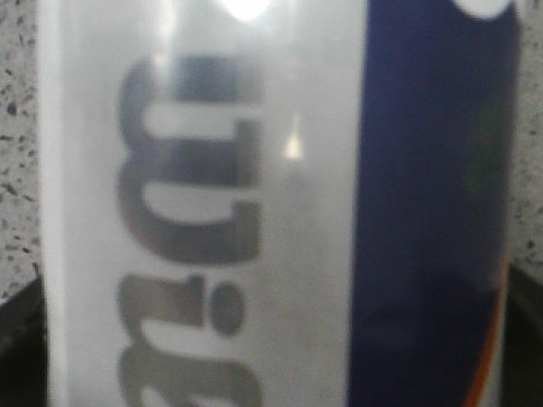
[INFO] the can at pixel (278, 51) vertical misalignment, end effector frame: 6 centimetres up
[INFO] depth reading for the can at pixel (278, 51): 6 centimetres
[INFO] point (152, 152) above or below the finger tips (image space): above
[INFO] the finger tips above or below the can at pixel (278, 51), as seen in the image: below
